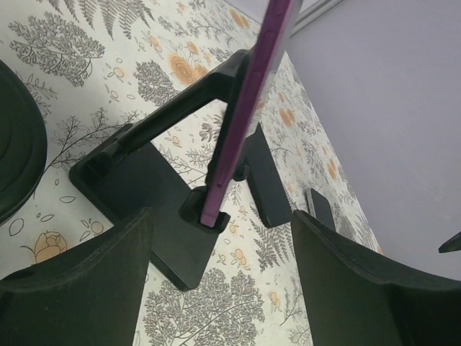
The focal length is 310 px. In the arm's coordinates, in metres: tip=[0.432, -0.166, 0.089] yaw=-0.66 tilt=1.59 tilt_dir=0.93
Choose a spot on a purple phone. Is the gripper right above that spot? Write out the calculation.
Purple phone: at (230, 154)
Where the gripper would land: (211, 221)
Gap right in the image ≈ -0.020 m (measured in the arm's xy plane; from this camera angle, the point appears right of the landing spot)
Gap up in the image ≈ 0.011 m
Image right, in the arm's axes = (cos(yaw), sin(yaw)) = (cos(-0.66), sin(-0.66)) = (0.790, -0.613)
Image up, in the arm's axes = (-sin(yaw), cos(yaw)) = (0.613, 0.790)
Move = gap right × image right + gap up × image up = -0.020 × (0.790, -0.613) + 0.011 × (0.613, 0.790) = (-0.009, 0.021) m
Target = tip + move = (0.432, -0.166) + (-0.009, 0.021) = (0.423, -0.145) m
Length of the move = √((-0.009)² + 0.021²) = 0.023 m
Lined up (within 0.02 m)? 0.023 ≥ 0.02, so no
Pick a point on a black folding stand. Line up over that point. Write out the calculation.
Black folding stand: at (138, 182)
Where the gripper would land: (211, 221)
Gap right in the image ≈ -0.010 m
Gap up in the image ≈ 0.053 m
Image right, in the arm's axes = (cos(yaw), sin(yaw)) = (cos(-0.66), sin(-0.66)) = (0.790, -0.613)
Image up, in the arm's axes = (-sin(yaw), cos(yaw)) = (0.613, 0.790)
Move = gap right × image right + gap up × image up = -0.010 × (0.790, -0.613) + 0.053 × (0.613, 0.790) = (0.025, 0.048) m
Target = tip + move = (0.432, -0.166) + (0.025, 0.048) = (0.457, -0.118) m
Length of the move = √(0.025² + 0.048²) = 0.054 m
Lined up already (within 0.02 m)? 0.054 ≥ 0.02, so no
